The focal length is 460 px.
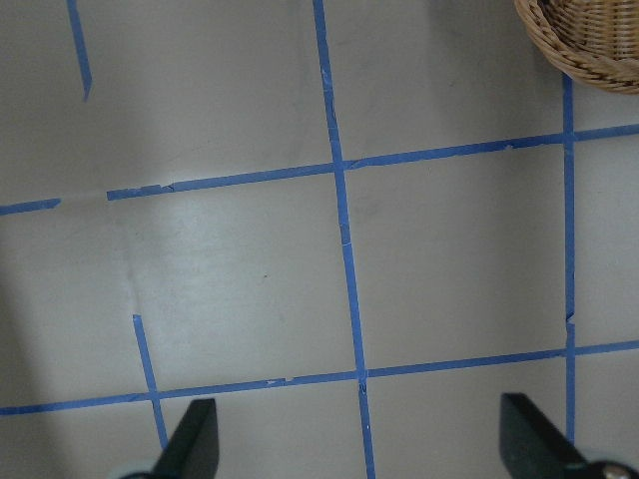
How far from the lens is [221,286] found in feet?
1.689

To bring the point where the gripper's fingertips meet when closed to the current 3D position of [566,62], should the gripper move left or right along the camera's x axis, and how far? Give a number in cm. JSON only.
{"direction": "right", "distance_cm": 19.3}

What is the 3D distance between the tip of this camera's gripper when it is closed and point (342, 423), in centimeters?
42.0

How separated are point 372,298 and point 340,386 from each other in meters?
0.113

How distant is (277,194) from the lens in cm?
49.1

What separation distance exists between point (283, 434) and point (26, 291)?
33.6 cm

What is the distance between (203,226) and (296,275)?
11.4 centimetres

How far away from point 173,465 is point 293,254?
1.300ft

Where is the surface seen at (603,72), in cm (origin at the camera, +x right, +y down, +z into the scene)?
(23.6, -14.0, 38.7)

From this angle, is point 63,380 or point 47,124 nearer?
point 47,124

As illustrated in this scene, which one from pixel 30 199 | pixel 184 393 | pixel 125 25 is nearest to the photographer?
pixel 125 25

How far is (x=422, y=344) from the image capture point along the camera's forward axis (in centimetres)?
52.5

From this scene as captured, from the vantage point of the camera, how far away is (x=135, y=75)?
0.468 m

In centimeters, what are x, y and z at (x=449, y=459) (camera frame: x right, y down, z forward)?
(15.4, 26.4, 55.7)

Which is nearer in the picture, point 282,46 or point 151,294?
point 282,46

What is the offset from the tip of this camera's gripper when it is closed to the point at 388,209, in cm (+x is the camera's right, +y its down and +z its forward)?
(5.9, -9.0, 33.2)

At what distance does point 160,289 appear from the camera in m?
0.517

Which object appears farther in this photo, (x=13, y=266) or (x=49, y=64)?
(x=13, y=266)

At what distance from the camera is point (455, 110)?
0.468 meters

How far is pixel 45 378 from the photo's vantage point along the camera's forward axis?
54.4 cm

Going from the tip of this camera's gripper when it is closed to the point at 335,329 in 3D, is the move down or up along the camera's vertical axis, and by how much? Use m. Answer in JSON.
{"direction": "down", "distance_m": 0.044}

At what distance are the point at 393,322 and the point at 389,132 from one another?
208 mm

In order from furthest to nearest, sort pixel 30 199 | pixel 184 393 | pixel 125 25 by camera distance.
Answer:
pixel 184 393 > pixel 30 199 > pixel 125 25

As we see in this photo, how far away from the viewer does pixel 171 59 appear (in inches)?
18.26

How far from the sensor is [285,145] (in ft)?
1.574

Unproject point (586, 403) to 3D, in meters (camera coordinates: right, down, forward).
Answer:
(0.308, 0.191, 0.537)

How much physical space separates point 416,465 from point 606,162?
40.4 centimetres
